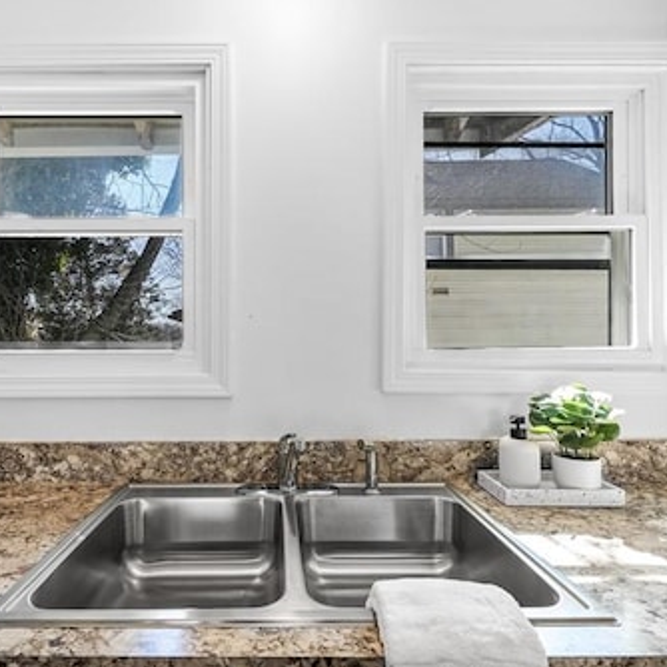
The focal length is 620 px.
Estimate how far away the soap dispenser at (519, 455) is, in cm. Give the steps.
Endpoints: (519, 415), (518, 487)
True size ≈ 16.7 cm
Apparent size = √((519 − 518)² + (487 − 415)²) = 72 px
Distance from the camera = focal length × true size / apparent size = 620 × 16.7 / 72 = 143.8 cm
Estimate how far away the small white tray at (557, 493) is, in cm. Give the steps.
Endpoints: (479, 487), (625, 491)
True size ≈ 32.3 cm
Apparent size = √((625 − 479)² + (491 − 487)²) = 146 px
Distance from the camera = focal length × true size / apparent size = 620 × 32.3 / 146 = 137.2 cm
